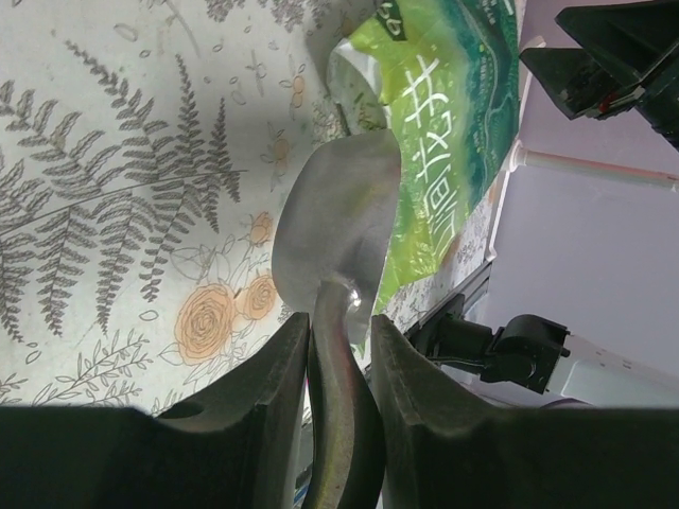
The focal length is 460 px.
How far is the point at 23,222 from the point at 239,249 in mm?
103

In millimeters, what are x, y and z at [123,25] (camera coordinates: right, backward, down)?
(-75, -158, -79)

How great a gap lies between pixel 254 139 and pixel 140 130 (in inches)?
2.54

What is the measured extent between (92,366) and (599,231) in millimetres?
791

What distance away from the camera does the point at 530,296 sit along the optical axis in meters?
0.84

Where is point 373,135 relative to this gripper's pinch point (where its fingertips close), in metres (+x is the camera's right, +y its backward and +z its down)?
(0.013, -0.031, -0.068)

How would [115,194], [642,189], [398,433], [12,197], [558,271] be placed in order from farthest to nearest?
[558,271] → [642,189] → [115,194] → [12,197] → [398,433]

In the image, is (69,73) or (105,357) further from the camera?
(105,357)

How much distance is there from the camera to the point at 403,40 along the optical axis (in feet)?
0.86

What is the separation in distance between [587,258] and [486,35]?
22.84 inches

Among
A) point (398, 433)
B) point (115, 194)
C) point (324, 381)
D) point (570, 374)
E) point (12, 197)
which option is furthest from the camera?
point (570, 374)

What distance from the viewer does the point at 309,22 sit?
24.5 centimetres

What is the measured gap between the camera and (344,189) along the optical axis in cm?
16.2

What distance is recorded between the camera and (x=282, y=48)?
0.759ft

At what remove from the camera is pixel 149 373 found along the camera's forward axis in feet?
0.65

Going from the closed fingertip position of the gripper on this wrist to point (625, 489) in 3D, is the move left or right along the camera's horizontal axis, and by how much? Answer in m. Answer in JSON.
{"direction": "right", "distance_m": 0.018}

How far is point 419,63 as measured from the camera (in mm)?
271

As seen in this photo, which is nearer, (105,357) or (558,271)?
(105,357)

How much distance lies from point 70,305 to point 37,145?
0.183ft

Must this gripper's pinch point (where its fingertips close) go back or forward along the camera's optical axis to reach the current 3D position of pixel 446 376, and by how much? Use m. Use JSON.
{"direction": "back", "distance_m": 0.059}

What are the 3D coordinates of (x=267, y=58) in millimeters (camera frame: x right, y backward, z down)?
(-35, -224, -96)

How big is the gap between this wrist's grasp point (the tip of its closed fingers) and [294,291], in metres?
0.02

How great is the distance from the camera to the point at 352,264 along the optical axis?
6.03 inches

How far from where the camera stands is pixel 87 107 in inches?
6.05

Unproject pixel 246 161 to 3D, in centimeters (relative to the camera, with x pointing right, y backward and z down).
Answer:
(-4.6, -22.6, -4.6)

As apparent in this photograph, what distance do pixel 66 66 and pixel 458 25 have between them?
24.1 cm

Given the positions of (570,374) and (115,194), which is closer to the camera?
(115,194)
